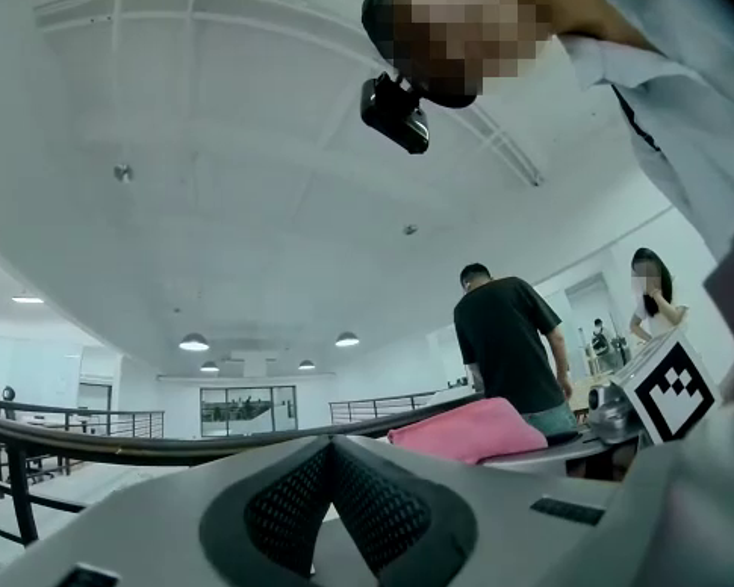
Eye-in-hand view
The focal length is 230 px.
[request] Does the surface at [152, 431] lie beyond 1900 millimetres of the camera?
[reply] Yes
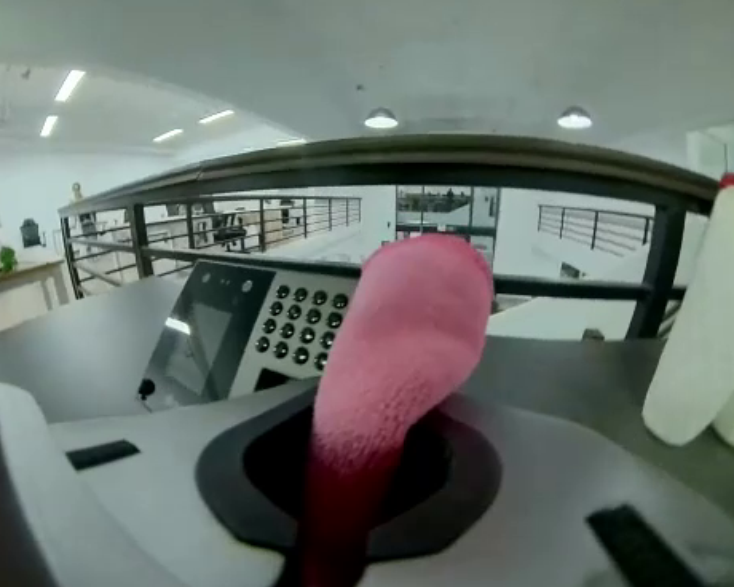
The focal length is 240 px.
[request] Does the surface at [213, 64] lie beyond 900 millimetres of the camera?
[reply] Yes
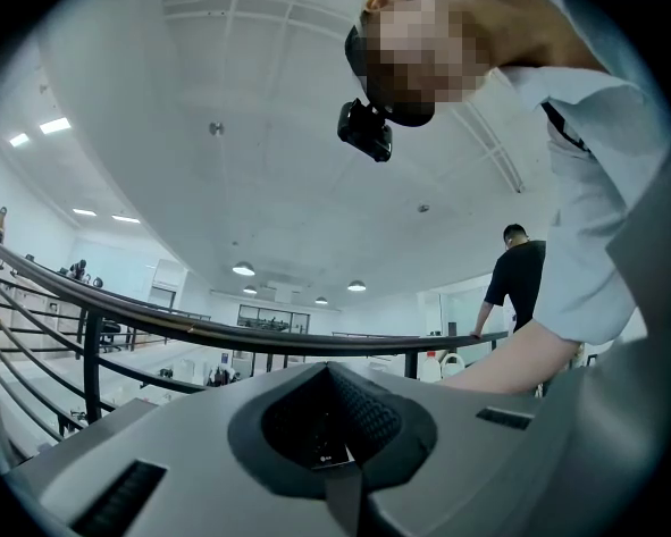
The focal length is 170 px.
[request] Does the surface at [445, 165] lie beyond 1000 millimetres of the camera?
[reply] Yes
